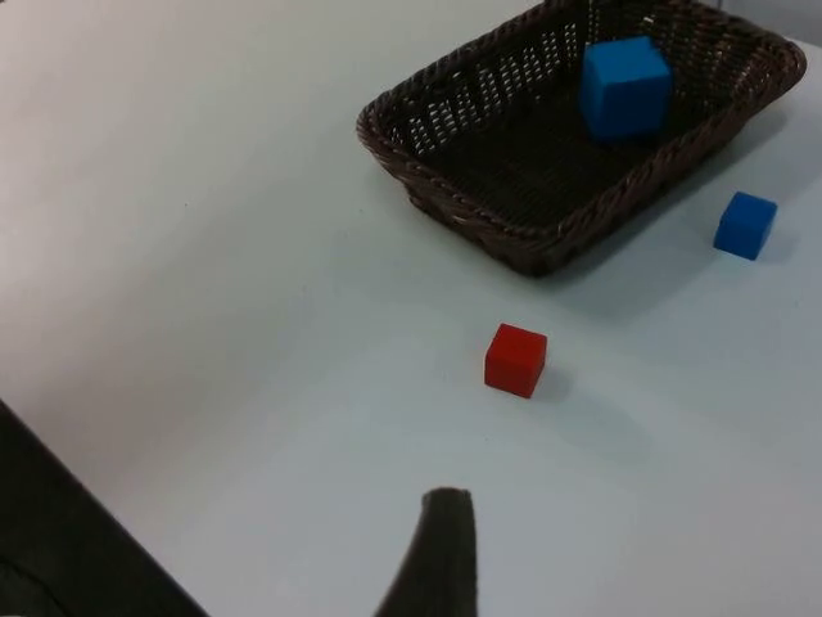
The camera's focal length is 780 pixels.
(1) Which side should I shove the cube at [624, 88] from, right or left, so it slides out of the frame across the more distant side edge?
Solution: right
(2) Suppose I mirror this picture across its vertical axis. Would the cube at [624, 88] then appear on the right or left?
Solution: left
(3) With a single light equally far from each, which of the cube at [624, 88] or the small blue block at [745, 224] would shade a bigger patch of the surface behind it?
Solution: the cube
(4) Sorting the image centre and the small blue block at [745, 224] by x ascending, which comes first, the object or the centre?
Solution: the centre
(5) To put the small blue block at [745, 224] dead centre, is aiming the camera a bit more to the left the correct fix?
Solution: no
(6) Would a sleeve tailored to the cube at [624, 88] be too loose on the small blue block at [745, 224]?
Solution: yes
